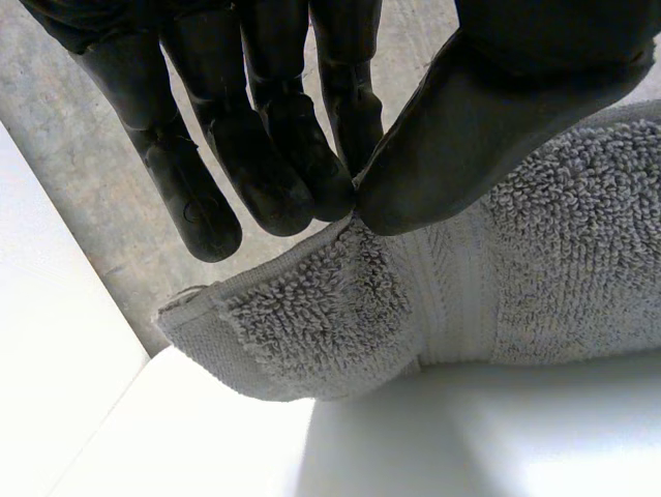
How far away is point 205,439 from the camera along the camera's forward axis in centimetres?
31.1

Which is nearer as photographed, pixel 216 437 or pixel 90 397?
pixel 216 437

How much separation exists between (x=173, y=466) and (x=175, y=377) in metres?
0.186

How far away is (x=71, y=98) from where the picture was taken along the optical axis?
546 mm

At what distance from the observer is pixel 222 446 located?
0.948 feet

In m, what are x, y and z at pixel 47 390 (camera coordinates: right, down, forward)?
(-0.279, 0.140, 0.396)

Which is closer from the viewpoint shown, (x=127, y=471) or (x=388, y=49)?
(x=127, y=471)

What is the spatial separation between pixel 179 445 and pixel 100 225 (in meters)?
0.384

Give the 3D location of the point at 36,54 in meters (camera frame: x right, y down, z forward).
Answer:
(-0.385, -0.254, 0.531)

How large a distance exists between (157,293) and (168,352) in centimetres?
8.9

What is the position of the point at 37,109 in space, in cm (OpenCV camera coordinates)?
(-39.3, -18.7, 54.3)

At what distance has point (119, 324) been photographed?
572 millimetres

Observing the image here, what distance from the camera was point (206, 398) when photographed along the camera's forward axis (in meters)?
0.379

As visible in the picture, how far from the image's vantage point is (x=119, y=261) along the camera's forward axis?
1.938 ft

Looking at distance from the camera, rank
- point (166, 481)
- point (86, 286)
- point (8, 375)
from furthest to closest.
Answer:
1. point (86, 286)
2. point (8, 375)
3. point (166, 481)

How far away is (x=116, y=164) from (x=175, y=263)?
16.0 centimetres

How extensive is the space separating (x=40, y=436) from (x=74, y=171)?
354mm

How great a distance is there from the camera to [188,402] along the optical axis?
0.387 metres

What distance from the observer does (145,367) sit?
0.573 metres

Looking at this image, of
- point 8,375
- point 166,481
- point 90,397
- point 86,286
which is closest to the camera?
point 166,481

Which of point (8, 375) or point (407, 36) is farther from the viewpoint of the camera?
point (407, 36)

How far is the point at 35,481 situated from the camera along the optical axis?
33.7 cm

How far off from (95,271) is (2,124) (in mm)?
222
